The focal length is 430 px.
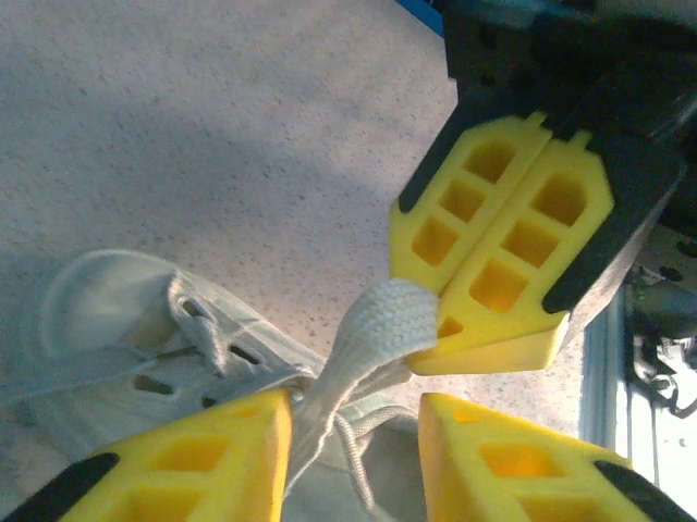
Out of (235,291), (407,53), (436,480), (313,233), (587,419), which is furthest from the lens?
(407,53)

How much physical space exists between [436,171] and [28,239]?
233mm

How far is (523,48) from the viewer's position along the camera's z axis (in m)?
0.108

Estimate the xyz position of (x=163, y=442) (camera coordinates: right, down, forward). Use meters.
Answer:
(-0.031, 0.030, 0.070)

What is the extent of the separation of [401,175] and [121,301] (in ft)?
0.904

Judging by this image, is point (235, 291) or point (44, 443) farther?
point (235, 291)

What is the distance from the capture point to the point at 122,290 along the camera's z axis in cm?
19.0

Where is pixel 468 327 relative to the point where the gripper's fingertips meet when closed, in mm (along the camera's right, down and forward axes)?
(26, -19, 2)

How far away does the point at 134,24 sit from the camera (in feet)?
1.122

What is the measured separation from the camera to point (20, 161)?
0.816 feet

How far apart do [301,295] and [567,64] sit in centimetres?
21.8

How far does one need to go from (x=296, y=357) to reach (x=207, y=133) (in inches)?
7.99

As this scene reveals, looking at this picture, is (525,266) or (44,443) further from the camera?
(44,443)

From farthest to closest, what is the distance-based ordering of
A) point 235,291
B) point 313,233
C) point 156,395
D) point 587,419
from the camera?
point 587,419
point 313,233
point 235,291
point 156,395

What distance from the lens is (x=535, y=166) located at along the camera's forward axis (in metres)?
0.096

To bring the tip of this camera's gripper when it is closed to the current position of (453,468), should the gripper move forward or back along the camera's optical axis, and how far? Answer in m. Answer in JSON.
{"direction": "back", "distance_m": 0.024}

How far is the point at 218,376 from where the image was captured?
17.8 centimetres

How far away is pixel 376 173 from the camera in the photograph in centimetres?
38.4

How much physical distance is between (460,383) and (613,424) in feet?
0.523

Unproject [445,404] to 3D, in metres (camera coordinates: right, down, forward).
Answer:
(0.019, 0.028, 0.083)

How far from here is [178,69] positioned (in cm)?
33.9

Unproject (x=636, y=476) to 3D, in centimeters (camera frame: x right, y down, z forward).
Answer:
(4.1, 3.1, 6.0)

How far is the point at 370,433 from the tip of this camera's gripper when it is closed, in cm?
10.0

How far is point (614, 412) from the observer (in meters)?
0.366

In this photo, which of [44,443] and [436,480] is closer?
[436,480]

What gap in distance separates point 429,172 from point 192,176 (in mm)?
231

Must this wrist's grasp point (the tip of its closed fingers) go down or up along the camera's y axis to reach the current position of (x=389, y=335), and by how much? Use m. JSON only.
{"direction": "up", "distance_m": 0.018}
